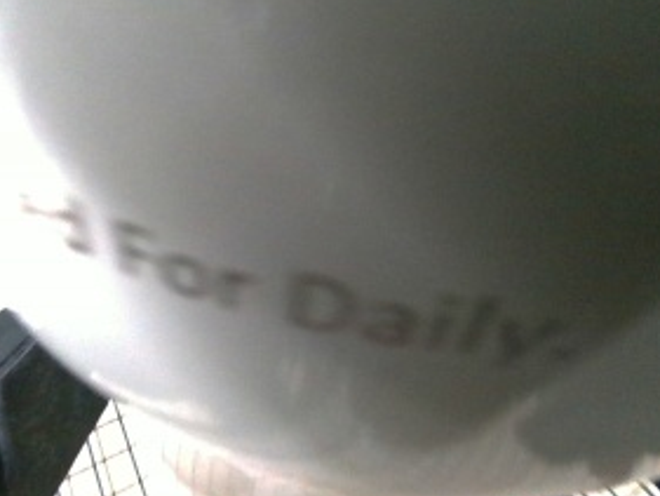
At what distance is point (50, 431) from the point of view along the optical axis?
0.241 feet

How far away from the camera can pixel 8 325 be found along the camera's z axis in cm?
7.2

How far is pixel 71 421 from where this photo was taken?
0.079 meters

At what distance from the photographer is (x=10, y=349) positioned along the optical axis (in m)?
0.066
